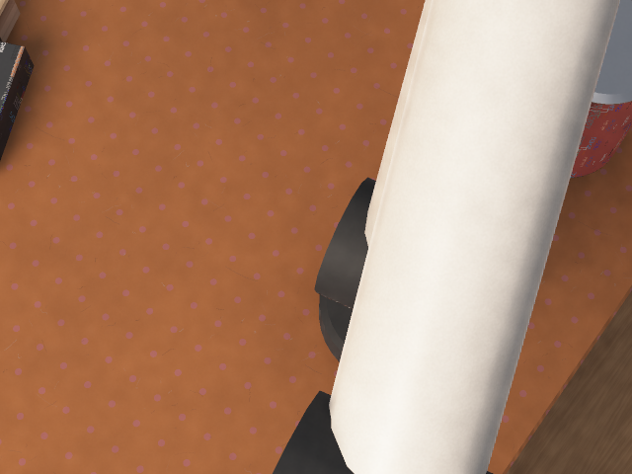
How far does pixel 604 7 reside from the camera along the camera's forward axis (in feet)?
0.97

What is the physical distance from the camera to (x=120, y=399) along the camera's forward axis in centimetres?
64.7

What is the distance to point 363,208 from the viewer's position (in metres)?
0.55

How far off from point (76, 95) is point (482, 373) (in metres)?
0.48

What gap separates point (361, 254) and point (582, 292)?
0.631 ft

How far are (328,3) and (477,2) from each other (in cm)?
46.3

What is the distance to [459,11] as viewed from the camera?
0.978 ft

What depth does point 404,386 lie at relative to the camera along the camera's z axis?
308 mm

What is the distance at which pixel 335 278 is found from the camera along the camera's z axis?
1.821 feet

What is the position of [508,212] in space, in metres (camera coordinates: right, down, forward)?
(0.053, -0.007, 0.299)

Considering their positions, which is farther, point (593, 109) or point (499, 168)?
point (593, 109)

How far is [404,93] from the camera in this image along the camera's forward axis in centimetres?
45.5

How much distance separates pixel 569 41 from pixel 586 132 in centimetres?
35.4

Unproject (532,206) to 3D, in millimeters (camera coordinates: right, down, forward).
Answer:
(61, -8, 301)

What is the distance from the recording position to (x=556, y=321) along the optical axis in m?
0.67

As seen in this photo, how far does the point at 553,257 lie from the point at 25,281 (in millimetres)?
332

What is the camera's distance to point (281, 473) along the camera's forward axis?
1.037 ft

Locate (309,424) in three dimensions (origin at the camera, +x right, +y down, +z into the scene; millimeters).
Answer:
(-2, 57, 326)

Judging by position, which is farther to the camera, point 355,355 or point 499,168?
point 355,355

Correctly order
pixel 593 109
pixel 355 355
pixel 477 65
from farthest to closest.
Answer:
pixel 593 109 > pixel 355 355 > pixel 477 65

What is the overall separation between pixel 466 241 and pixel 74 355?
0.41 meters

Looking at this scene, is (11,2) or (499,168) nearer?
(499,168)

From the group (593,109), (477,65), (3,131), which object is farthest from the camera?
(3,131)
